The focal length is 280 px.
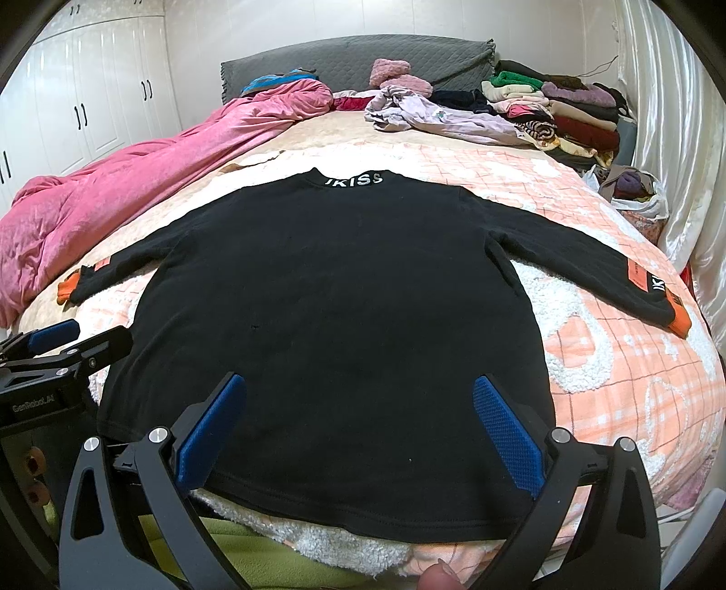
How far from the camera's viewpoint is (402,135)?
779mm

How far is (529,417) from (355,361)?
140 millimetres

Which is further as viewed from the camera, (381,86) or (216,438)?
(381,86)

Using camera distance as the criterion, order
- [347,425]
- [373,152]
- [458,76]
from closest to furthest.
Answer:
1. [347,425]
2. [373,152]
3. [458,76]

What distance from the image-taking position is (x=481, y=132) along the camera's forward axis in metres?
0.733

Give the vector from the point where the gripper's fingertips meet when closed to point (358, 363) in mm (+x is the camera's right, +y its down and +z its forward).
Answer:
(-3, 10, 69)

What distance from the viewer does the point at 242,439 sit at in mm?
162

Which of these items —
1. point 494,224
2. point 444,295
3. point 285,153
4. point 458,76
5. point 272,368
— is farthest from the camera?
point 458,76

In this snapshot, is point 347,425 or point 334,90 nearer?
point 347,425

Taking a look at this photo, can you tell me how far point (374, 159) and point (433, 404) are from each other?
537 millimetres

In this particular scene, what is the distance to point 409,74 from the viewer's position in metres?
1.485

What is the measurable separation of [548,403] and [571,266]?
170mm

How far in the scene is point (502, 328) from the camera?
0.667 ft

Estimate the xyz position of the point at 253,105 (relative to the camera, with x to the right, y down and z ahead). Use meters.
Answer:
(-0.463, -0.835, 0.923)

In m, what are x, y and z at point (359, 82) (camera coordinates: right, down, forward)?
(-0.011, -1.567, 1.569)

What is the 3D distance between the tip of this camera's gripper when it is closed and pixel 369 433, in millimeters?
61

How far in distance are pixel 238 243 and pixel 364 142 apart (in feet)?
1.759

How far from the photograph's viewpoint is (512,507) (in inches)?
4.49

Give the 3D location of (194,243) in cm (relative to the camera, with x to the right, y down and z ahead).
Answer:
(-22.5, -7.5, 32.4)

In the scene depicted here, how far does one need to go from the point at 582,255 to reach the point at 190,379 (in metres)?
0.444

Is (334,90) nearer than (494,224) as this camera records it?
No

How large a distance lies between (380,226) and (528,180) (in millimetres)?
400

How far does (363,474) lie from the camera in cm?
14.7

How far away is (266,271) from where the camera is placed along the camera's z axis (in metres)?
0.279

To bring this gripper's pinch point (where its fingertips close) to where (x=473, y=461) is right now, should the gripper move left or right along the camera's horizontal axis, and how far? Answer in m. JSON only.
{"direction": "right", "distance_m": 0.070}

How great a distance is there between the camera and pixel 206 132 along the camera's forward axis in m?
0.714

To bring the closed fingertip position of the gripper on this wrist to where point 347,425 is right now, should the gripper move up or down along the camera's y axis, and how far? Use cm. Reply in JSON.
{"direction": "down", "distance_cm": 4.6}
